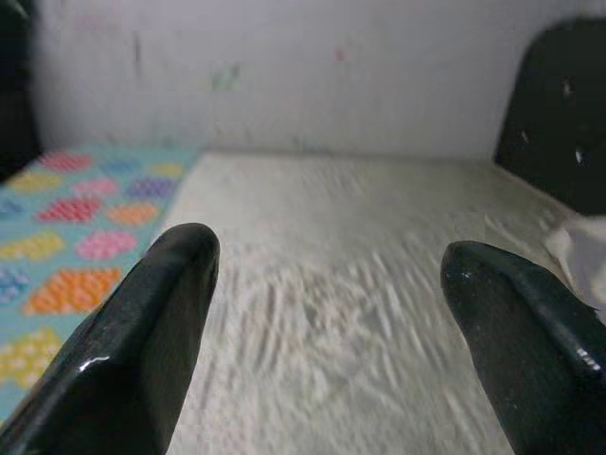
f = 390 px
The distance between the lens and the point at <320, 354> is 24.8 inches.
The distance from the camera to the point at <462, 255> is 3.7 inches.
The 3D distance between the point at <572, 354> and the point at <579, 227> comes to 40.2 inches.
